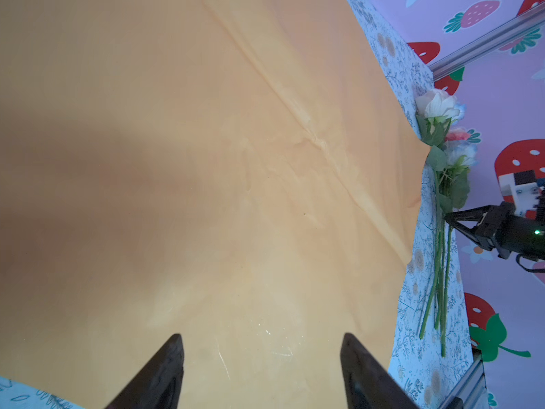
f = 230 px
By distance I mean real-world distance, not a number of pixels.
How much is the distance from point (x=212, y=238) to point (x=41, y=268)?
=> 0.104 meters
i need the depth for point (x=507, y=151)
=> 0.585 meters
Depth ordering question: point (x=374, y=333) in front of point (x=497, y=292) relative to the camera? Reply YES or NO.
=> YES
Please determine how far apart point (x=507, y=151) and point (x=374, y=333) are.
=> 0.586 meters
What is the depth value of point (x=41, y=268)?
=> 0.123 meters
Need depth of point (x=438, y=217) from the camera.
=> 0.523 meters
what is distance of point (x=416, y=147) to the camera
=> 0.502 meters
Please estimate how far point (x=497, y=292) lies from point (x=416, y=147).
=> 0.405 meters
